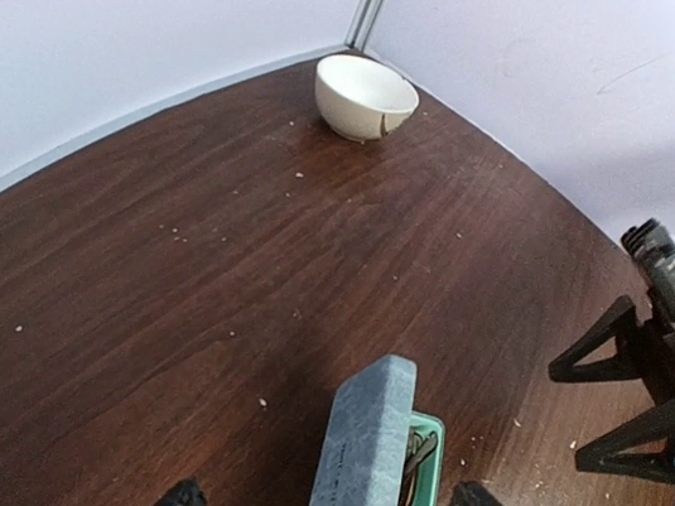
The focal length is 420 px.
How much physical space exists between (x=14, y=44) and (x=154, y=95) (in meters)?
0.181

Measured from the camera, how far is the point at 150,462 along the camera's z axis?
214 millimetres

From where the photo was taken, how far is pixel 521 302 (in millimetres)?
396

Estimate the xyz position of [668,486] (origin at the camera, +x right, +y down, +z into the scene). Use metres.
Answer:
(0.356, 0.238, 0.309)

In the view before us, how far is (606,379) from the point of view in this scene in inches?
10.34

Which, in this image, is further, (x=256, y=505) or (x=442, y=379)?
(x=442, y=379)

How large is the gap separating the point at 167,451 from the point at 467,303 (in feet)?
0.907

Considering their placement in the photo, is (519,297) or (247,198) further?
(519,297)

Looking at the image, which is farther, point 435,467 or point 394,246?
point 394,246

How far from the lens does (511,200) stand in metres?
0.507

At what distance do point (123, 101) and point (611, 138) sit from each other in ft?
2.139

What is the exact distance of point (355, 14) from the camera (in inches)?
25.34

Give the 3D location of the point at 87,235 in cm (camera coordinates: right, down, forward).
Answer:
(-19.5, -1.7, 29.3)

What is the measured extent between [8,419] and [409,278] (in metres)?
0.328

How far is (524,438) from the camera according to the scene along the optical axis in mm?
301

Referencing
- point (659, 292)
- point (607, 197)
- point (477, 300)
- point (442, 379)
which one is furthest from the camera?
point (607, 197)

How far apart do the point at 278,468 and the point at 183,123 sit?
34.0 centimetres

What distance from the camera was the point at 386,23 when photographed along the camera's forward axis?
2.164 ft

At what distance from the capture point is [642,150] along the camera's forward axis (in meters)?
0.513

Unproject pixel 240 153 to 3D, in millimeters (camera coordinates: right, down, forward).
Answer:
(-94, -98, 402)

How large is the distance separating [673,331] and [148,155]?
1.442 feet

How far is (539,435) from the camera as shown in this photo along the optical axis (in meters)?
0.307

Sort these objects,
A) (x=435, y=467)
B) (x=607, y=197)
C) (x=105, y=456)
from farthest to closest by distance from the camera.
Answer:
1. (x=607, y=197)
2. (x=435, y=467)
3. (x=105, y=456)
